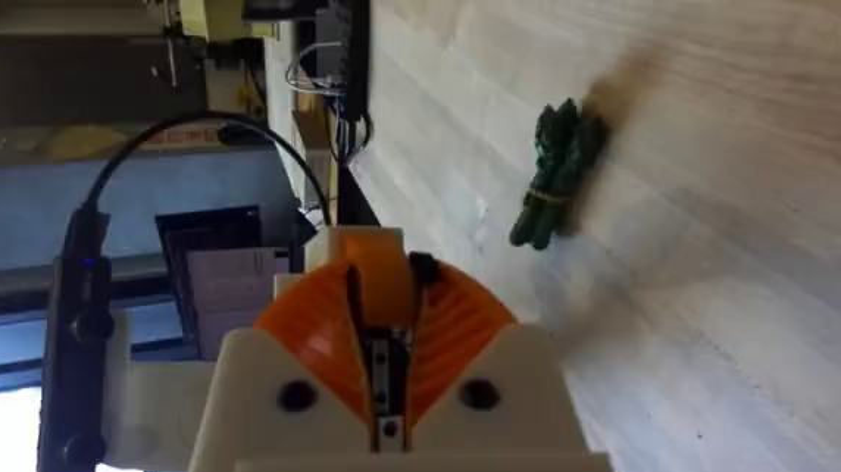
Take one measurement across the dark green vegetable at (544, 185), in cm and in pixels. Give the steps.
Physical size ~ 9.1 cm
Opposite edges: (515, 244), (580, 113)
Apparent size = sqrt((580 - 515)**2 + (244 - 113)**2) = 146 px
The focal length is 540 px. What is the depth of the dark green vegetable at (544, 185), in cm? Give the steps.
Distance from the camera = focal length * physical size / apparent size = 540 * 9.1 / 146 = 33.7 cm
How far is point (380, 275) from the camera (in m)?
0.16
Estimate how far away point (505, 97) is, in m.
0.40
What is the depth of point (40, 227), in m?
2.80
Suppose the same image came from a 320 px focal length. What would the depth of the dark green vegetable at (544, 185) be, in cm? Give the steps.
Distance from the camera = focal length * physical size / apparent size = 320 * 9.1 / 146 = 19.9 cm
